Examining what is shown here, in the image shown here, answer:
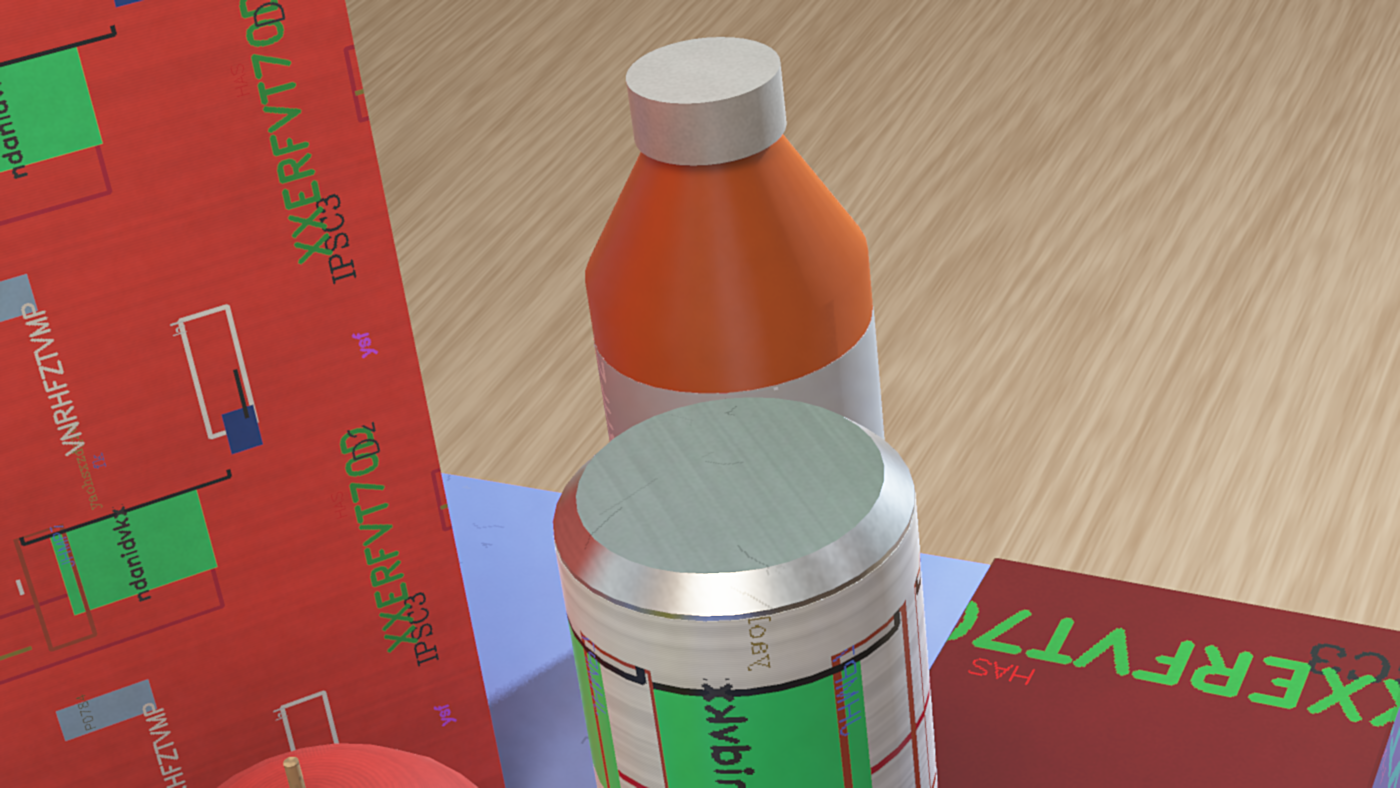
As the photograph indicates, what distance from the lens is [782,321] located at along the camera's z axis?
45.6 centimetres

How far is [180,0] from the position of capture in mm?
375

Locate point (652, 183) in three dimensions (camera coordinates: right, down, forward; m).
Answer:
(-0.009, -0.041, 0.459)

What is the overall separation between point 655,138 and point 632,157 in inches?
68.57

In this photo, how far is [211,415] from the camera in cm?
41.1

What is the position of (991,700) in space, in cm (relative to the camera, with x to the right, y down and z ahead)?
(5.6, 5.9, 45.5)

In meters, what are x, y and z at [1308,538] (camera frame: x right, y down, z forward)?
(0.407, 0.097, 1.583)

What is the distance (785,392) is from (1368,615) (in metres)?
1.131

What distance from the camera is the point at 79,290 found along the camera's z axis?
0.390 meters

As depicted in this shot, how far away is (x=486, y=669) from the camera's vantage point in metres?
0.530

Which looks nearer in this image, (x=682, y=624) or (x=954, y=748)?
(x=682, y=624)

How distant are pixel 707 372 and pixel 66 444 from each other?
0.124 m

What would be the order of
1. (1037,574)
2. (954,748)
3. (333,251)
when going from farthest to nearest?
(1037,574) > (954,748) > (333,251)

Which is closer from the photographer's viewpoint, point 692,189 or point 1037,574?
point 692,189

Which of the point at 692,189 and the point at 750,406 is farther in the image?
the point at 692,189

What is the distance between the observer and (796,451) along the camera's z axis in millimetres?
348

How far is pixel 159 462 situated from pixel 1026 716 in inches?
6.62

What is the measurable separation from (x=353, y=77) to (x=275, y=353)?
0.168 feet

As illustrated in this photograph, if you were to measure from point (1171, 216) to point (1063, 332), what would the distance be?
203 mm

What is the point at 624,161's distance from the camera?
217.9 cm

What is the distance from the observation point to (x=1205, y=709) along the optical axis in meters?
0.446

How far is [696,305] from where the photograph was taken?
0.455 m

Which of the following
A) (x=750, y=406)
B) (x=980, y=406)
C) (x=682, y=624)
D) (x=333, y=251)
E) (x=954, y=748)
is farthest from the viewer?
(x=980, y=406)
